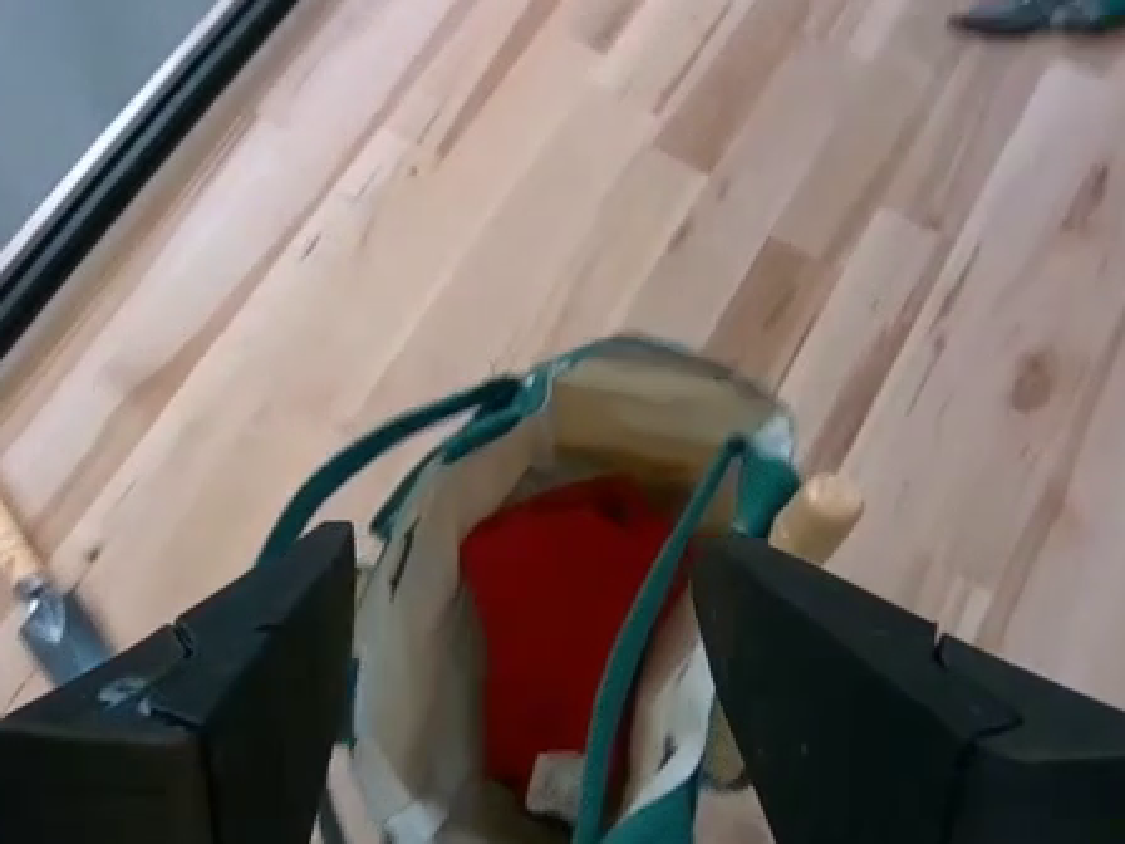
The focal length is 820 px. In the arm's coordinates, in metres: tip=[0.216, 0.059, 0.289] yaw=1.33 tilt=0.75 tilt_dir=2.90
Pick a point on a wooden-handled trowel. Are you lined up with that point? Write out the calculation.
Wooden-handled trowel: at (21, 563)
Where the gripper would land if lowered straight down: (477, 711)
Offset right in the image ≈ -0.221 m
Offset up in the image ≈ 0.069 m
Image right, in the arm's axes = (cos(yaw), sin(yaw)) = (cos(1.33), sin(1.33)) = (0.238, 0.971)
Image up, in the arm's axes = (-sin(yaw), cos(yaw)) = (-0.971, 0.238)
Move = offset right × image right + offset up × image up = -0.221 × (0.238, 0.971) + 0.069 × (-0.971, 0.238) = (-0.120, -0.198) m
Goal = tip + move = (0.216, 0.059) + (-0.120, -0.198) = (0.096, -0.139) m
Distance to move = √((-0.120)² + (-0.198)²) = 0.232 m
Lined up (within 0.02 m)? 0.232 ≥ 0.02, so no
